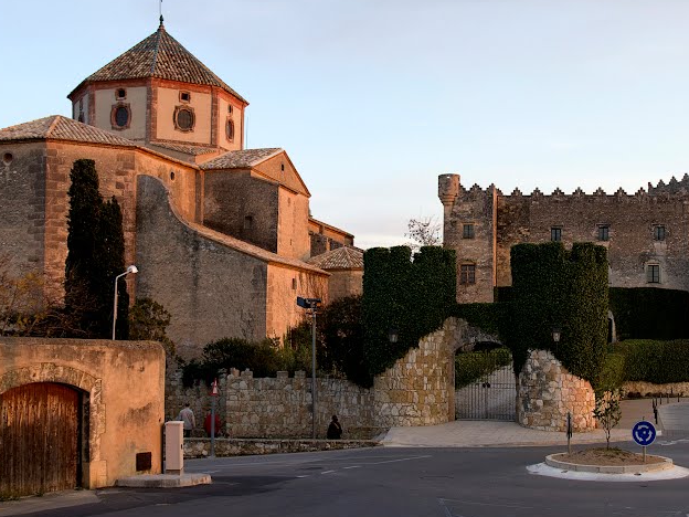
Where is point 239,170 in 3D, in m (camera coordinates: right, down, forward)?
(-4.66, -3.88, 44.32)

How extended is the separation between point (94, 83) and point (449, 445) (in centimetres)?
2714

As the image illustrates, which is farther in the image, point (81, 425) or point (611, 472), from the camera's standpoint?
point (611, 472)

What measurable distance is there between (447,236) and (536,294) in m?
30.3

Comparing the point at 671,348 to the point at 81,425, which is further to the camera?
the point at 671,348

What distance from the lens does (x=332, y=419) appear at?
31585 mm

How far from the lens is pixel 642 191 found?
60297 millimetres

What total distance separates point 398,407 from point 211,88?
21318 mm

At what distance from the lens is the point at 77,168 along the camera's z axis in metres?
34.7

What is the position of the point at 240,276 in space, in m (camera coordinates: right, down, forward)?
(-3.93, 0.68, 37.75)

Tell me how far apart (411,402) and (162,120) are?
20.6 meters

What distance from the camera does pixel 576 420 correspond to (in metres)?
30.0

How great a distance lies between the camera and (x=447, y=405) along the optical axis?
106ft

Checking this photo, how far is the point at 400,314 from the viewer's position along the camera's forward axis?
31.7 meters

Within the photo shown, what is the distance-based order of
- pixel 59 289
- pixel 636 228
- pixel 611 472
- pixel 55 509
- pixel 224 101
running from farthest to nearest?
pixel 636 228 → pixel 224 101 → pixel 59 289 → pixel 611 472 → pixel 55 509

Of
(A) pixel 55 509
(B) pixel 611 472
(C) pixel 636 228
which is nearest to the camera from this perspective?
(A) pixel 55 509

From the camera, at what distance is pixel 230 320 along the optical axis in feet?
124

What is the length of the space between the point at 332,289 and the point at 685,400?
1761 centimetres

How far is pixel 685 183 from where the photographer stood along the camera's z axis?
60841 mm

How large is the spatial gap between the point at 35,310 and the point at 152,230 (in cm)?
598

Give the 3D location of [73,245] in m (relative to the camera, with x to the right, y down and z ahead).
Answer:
(-9.28, -0.43, 34.12)

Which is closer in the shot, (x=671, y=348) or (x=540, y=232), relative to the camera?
(x=671, y=348)

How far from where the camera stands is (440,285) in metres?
31.7
